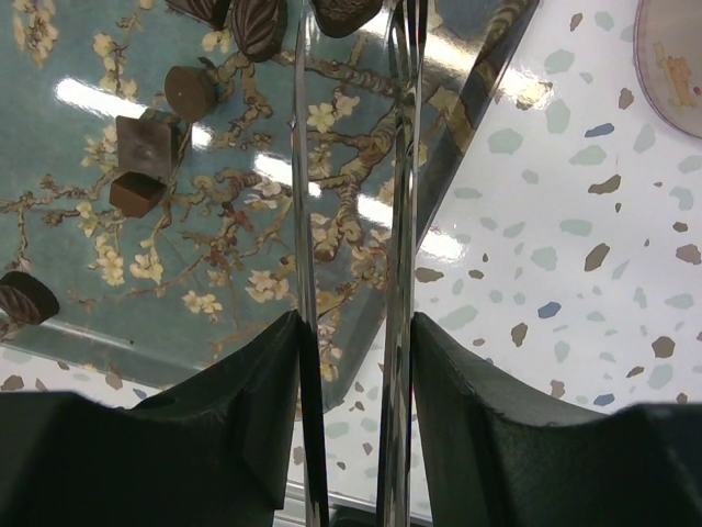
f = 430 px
Q: In the camera image, which way should you move to go from the embossed silver tin lid located at (669,24) toward the brown chocolate located at (27,301), right or left?
[A] left [B] right
A: A
Q: After rotating the image 180 degrees, would the embossed silver tin lid located at (669,24) be shown lower than the brown chocolate located at (27,301)?
[A] yes [B] no
A: A
Q: For a person standing opposite the camera and facing it, which side of the brown chocolate located at (27,301) is the embossed silver tin lid located at (669,24) on from their point of view, left or right?
[A] right [B] left
A: B
Q: Should a centred tool travel away from or towards the right side of the frame to grab the tray located at (165,291)?
[A] away from [B] towards
A: A
Q: If the picture loses rows of pixels from its top, does the embossed silver tin lid located at (669,24) outlast the brown chocolate located at (27,301)?
[A] no [B] yes
A: A
